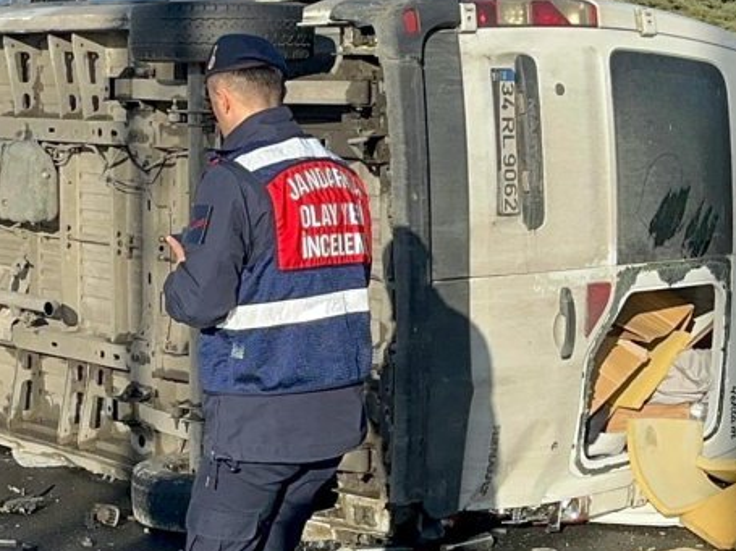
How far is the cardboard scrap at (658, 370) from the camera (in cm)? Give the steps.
Edges: (685, 330), (623, 409)
Actual size ≈ 35.7 cm
Size in pixels = √((685 − 623)² + (409 − 330)²) = 100 px
Focal length ≈ 1610 px
Depth = focal length × actual size / size in pixels = 1610 × 35.7 / 100 = 574.8 cm
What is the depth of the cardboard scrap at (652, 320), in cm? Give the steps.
Edges: (618, 322), (694, 312)
Actual size ≈ 27.6 cm
Size in pixels = √((694 − 618)² + (322 − 312)²) = 77 px
Depth = focal length × actual size / size in pixels = 1610 × 27.6 / 77 = 577.1 cm
